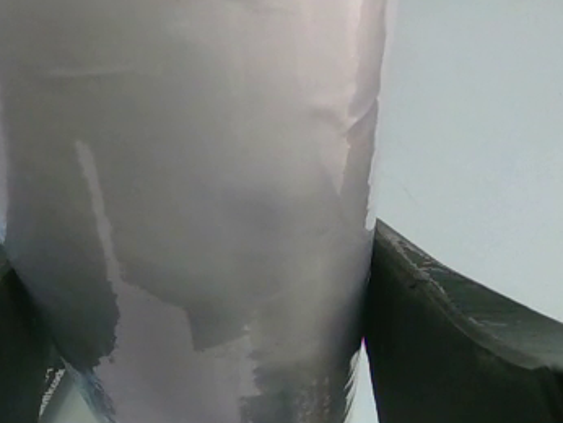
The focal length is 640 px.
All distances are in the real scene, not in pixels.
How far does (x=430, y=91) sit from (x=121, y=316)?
0.903ft

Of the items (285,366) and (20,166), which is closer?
(20,166)

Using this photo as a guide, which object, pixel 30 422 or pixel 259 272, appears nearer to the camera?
pixel 259 272

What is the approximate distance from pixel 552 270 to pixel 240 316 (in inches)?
10.93

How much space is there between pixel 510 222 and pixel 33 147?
0.301m

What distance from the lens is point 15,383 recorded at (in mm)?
104

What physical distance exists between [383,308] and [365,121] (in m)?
0.045

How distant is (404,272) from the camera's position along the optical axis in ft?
0.366

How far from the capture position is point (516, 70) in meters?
0.331

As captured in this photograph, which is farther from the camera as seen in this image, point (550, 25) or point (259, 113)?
point (550, 25)

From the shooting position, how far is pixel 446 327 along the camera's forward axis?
0.302 ft

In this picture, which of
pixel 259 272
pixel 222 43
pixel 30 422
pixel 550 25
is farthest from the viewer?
pixel 550 25

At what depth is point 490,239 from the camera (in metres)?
0.342

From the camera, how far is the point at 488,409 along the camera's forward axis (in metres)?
0.079

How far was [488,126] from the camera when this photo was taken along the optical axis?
13.25 inches

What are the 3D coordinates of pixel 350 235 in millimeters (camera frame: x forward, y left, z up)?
(105, -11, -4)

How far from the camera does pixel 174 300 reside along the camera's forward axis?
3.74 inches

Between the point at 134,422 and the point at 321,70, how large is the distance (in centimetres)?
7.8

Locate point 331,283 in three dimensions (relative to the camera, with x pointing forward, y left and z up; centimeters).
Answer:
(10.7, -0.8, -1.2)

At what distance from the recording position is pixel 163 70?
70mm

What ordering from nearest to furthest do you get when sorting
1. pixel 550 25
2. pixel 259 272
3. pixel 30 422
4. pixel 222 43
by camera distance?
1. pixel 222 43
2. pixel 259 272
3. pixel 30 422
4. pixel 550 25

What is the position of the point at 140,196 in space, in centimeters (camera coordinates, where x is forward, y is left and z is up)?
(8.2, 1.8, 0.2)

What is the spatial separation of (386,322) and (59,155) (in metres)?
0.071
